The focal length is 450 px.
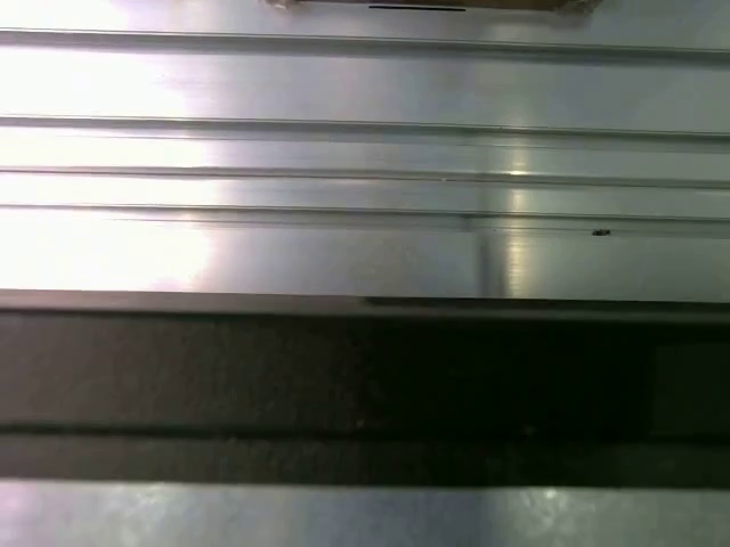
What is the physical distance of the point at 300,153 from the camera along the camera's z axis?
20.7cm

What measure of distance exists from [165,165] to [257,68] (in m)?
0.061

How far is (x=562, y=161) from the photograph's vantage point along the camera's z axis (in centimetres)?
20.9

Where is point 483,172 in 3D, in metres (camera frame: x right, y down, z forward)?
(0.056, -0.049, 0.210)

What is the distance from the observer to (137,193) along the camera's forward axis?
0.687 ft

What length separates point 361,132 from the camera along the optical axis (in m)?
0.207

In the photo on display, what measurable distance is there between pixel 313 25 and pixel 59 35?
0.381ft

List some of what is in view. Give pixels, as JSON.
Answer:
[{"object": "dark band", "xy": [343, 389]}]

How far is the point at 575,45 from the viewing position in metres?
0.208

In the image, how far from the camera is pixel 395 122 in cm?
20.7

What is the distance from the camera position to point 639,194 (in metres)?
0.213

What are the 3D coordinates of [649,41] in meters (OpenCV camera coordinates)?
(0.133, -0.110, 0.207)

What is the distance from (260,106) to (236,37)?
3.4 centimetres

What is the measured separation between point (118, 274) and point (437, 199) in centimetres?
15.4

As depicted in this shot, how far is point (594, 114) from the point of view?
0.683 feet
